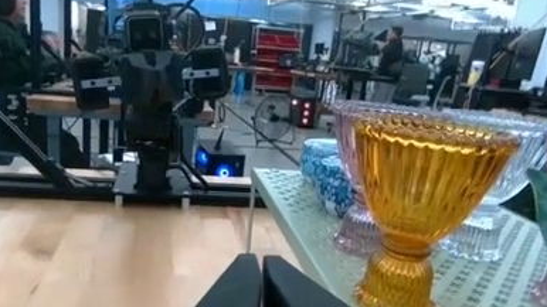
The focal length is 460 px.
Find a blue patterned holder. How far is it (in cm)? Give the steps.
Location: (318, 143)
Edges: (302, 173), (327, 139)
Apparent size = √((327 - 302)² + (173 - 139)²) = 42 px
Actual size ≈ 4.0 cm
Depth = focal length × actual size / apparent size = 460 × 4.0 / 42 = 43.8 cm
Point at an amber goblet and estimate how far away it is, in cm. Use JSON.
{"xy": [431, 159], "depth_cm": 18.4}
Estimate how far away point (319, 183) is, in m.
0.382
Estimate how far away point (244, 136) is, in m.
4.773
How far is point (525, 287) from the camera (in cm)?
26.7
